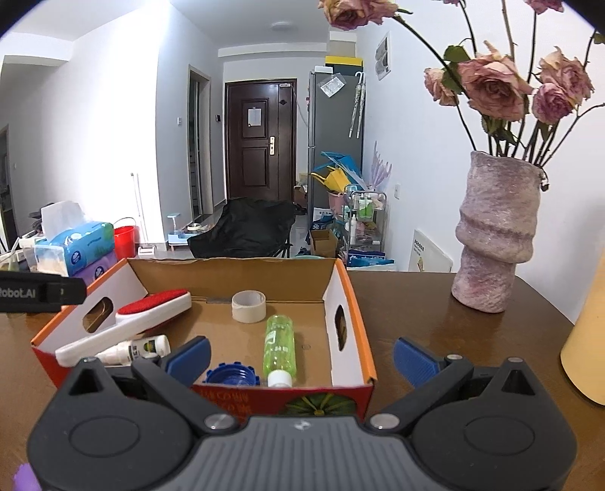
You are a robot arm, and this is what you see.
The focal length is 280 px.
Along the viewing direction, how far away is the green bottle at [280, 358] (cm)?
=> 26.1 centimeters
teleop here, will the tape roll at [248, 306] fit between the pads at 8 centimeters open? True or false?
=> true
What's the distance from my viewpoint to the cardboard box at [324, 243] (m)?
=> 2.157 meters
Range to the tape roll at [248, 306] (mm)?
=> 351 millimeters
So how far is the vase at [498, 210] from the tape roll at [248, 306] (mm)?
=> 362 millimeters
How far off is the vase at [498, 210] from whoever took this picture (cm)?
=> 31.2 centimeters
